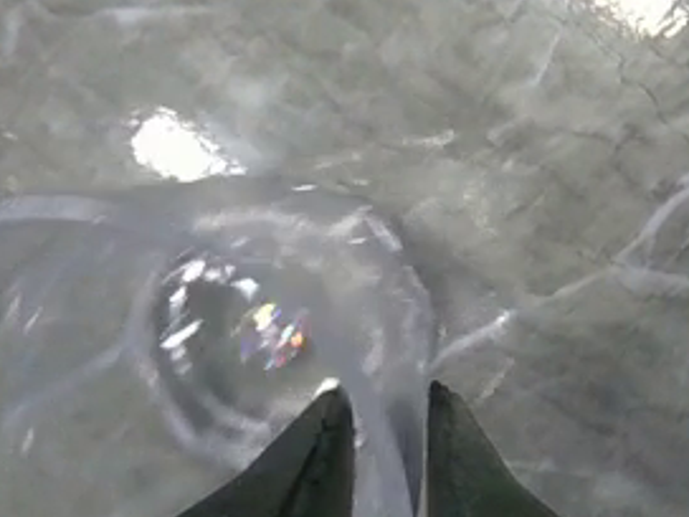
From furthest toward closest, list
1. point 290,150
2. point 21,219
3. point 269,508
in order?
point 21,219 > point 290,150 > point 269,508

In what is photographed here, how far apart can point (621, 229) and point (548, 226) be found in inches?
0.56

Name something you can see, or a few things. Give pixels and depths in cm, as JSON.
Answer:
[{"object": "small tumbler", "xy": [100, 373], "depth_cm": 23.5}]

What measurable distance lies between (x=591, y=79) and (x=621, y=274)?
0.038 meters

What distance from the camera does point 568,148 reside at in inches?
7.55

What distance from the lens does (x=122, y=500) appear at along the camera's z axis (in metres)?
0.239

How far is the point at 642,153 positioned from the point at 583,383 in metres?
0.047

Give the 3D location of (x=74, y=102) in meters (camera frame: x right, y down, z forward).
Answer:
(-0.059, -0.034, 0.224)

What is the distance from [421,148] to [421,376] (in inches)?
1.87

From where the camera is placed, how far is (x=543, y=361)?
0.200m

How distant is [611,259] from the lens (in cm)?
19.2

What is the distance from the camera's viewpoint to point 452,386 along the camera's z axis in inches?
8.14

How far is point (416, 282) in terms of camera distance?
0.675 feet

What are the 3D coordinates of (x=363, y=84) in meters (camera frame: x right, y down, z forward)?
(0.004, -0.035, 0.203)

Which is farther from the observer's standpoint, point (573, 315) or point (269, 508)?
point (573, 315)

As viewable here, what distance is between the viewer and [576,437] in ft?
0.656

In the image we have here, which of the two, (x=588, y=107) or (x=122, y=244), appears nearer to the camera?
(x=588, y=107)

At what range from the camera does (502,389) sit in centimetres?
20.3
